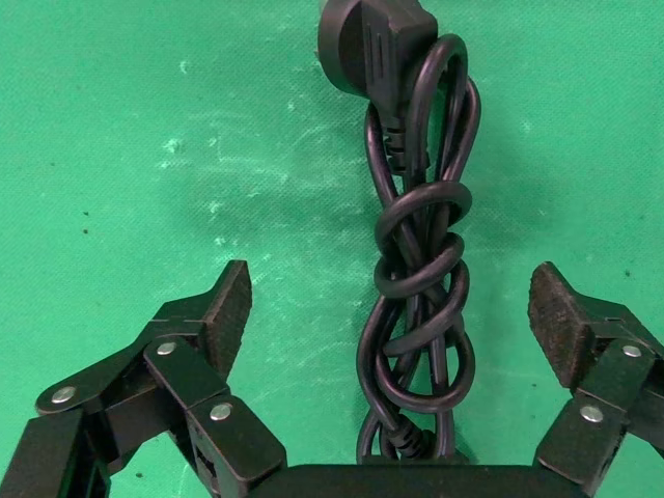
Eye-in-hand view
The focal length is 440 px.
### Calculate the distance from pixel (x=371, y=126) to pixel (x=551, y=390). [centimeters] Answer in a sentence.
Pixel (x=371, y=126) and pixel (x=551, y=390) are 14.5cm apart.

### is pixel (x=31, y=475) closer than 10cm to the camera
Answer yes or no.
Yes

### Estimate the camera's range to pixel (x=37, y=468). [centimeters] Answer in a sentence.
The camera is separated from pixel (x=37, y=468) by 7.9cm.

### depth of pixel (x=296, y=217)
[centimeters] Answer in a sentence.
In this image, the depth of pixel (x=296, y=217) is roughly 18.5cm.

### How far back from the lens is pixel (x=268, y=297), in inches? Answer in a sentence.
Pixel (x=268, y=297) is at a depth of 7.7in.

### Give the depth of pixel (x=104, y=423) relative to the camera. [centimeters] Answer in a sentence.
Pixel (x=104, y=423) appears at a camera distance of 9.8cm.

